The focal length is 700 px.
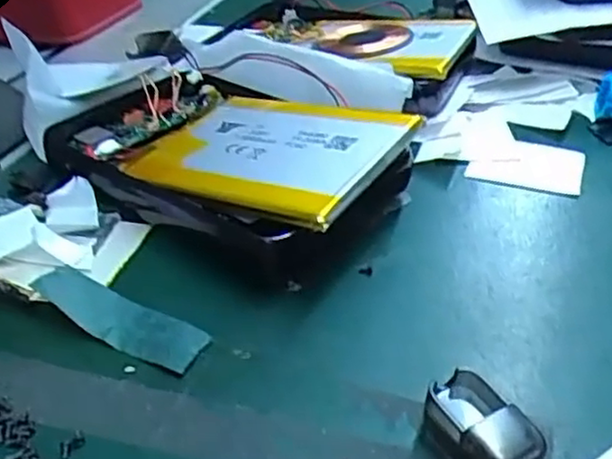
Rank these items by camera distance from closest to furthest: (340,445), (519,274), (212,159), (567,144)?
(340,445) < (519,274) < (212,159) < (567,144)

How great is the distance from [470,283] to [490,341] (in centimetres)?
2.3

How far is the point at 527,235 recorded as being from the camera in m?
0.212

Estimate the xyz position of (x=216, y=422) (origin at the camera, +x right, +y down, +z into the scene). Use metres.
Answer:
(-0.020, 0.042, 0.154)

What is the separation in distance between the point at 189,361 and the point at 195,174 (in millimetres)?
63

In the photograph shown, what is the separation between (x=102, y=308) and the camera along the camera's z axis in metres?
0.181

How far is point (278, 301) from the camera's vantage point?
0.186 meters

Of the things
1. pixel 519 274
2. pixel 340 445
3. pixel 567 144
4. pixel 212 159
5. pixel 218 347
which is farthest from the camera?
pixel 567 144

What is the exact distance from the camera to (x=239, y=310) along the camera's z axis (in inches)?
7.17

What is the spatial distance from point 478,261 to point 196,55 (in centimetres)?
14.6

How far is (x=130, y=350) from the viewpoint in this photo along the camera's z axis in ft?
0.561

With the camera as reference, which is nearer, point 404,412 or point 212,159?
point 404,412

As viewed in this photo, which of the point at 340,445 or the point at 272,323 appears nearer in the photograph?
the point at 340,445

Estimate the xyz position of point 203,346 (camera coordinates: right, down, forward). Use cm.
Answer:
(-2.5, 2.9, 17.1)

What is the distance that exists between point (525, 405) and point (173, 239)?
0.107 meters

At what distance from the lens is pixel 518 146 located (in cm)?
25.3

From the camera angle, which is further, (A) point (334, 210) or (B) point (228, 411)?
(A) point (334, 210)

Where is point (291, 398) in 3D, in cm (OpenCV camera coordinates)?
(-0.3, 3.9, 16.0)

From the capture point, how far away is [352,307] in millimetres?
186

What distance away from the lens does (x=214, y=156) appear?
21.9cm

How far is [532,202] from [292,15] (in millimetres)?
169

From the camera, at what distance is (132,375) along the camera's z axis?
0.165 m

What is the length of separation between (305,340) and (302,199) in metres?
0.037
